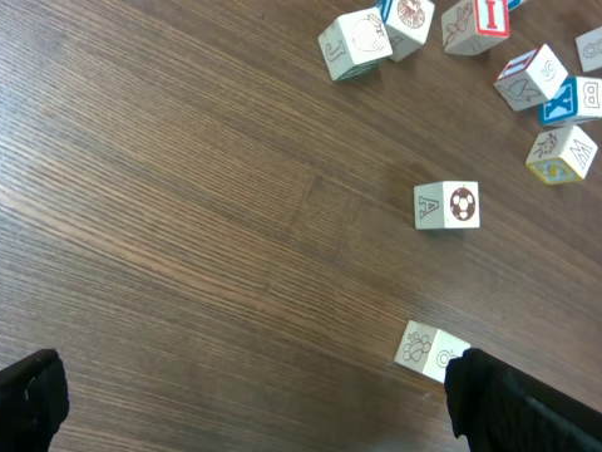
[INFO] depth to the W-marked cube at <561, 156>: 295 mm
[INFO] the W-marked cube at <561, 156> left or right of hand: right
